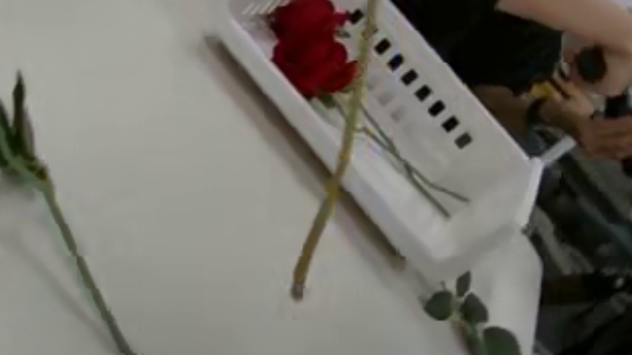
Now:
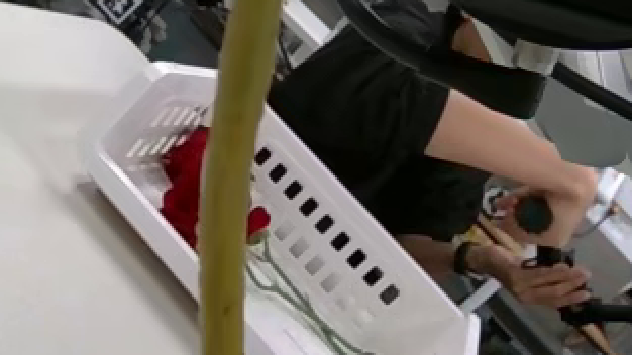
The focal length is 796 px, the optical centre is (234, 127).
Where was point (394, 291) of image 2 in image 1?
[468, 138]
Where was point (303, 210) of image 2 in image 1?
[391, 65]
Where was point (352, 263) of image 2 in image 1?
[432, 112]
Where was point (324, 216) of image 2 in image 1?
[409, 71]
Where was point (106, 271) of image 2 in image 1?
[229, 109]
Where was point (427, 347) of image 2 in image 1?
[494, 185]
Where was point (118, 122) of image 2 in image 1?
out of view
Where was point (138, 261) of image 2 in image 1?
[253, 102]
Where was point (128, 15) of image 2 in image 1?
out of view
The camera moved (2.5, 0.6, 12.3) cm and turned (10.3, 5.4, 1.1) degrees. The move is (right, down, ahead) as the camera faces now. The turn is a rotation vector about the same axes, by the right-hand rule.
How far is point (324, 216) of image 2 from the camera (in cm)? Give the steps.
Same point in image 1: (409, 71)
Lens distortion: small
Corrected for the turn = (409, 71) rotated by (-10.3, -5.4, -1.1) degrees = (332, 212)
Disparity in x = 332 - 324 = 8 px, too small to triangulate
Depth ≈ 85.3 cm
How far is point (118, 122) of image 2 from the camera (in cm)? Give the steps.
Same point in image 1: out of view, so can't triangulate
Depth ≈ 65.5 cm
